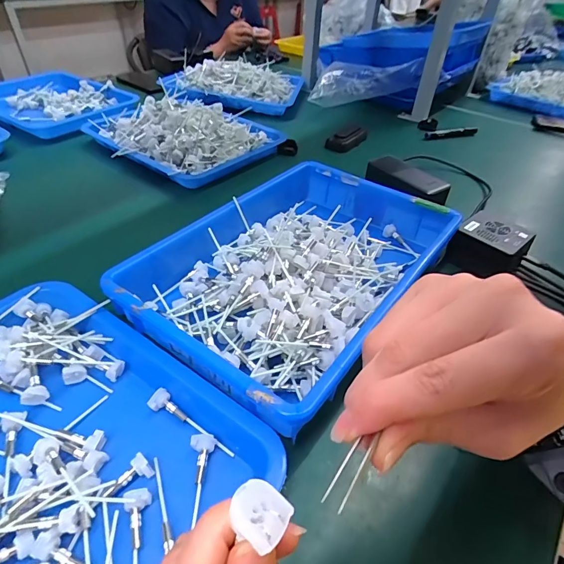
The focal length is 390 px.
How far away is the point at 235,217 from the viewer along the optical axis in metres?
0.483

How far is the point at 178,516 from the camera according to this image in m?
0.277

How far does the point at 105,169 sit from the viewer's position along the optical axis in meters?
0.689

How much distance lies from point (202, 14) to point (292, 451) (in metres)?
1.474

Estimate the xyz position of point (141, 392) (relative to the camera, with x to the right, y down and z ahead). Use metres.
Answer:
(-0.123, 0.097, 0.341)

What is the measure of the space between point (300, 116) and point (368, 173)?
1.241 ft

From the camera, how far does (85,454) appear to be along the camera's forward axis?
0.289m

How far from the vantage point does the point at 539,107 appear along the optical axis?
1.052 metres

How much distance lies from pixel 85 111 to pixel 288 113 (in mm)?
437

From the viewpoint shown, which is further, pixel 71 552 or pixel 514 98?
pixel 514 98

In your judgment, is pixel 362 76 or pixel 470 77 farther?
pixel 470 77

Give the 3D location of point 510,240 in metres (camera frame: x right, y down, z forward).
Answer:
(0.281, -0.050, 0.477)

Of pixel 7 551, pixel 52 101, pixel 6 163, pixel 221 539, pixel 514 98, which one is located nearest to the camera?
pixel 221 539

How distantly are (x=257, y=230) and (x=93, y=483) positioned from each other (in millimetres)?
325

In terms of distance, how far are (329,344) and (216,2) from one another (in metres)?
1.416

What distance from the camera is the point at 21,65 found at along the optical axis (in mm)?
2255

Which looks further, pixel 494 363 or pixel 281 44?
pixel 281 44

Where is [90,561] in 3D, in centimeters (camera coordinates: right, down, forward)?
(-12.1, 17.7, 24.6)

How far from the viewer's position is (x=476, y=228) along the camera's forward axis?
1.597 ft

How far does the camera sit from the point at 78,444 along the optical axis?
295mm

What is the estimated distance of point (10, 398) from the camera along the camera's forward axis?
331mm

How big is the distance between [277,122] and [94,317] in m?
0.679

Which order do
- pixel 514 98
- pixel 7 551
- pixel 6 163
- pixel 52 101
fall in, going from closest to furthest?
pixel 7 551 → pixel 6 163 → pixel 52 101 → pixel 514 98
